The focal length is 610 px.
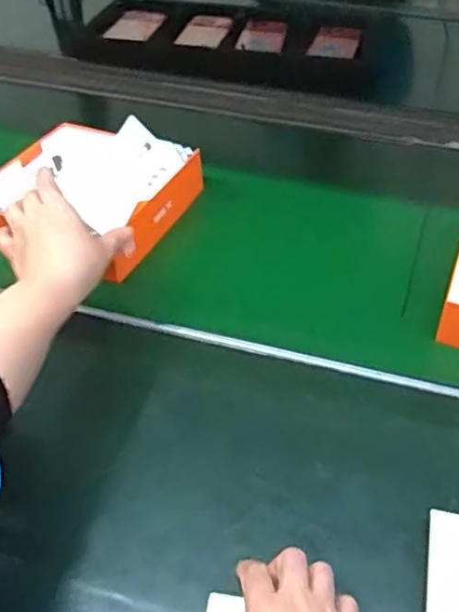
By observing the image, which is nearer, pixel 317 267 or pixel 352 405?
pixel 352 405

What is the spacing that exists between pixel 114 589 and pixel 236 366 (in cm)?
19.1

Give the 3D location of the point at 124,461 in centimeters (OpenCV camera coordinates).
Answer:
(-7.9, 11.9, 49.2)

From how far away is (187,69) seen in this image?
3.167 ft

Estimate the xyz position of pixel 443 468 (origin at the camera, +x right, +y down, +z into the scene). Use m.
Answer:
(0.162, 0.122, 0.455)

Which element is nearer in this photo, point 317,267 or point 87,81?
point 317,267

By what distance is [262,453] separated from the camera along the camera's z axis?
1.600 feet

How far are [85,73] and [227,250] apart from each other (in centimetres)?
47.9

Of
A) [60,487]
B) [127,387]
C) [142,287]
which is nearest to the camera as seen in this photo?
[60,487]

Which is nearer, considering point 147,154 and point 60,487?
point 60,487

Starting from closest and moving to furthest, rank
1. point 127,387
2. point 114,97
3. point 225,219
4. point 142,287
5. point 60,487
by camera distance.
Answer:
point 60,487, point 127,387, point 142,287, point 225,219, point 114,97

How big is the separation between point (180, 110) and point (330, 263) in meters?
0.39

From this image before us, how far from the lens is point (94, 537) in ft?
1.50

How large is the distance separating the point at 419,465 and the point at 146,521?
8.09 inches

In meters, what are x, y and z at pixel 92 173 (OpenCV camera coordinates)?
(-0.147, -0.146, 0.687)

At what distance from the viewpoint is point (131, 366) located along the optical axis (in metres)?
0.54

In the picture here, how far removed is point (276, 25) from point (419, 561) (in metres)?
0.92

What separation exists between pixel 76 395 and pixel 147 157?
0.898ft

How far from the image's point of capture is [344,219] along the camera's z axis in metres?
0.69

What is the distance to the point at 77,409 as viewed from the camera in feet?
1.69

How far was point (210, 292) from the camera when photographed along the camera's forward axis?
0.64 meters

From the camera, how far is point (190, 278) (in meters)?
0.66

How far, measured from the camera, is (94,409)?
517 millimetres
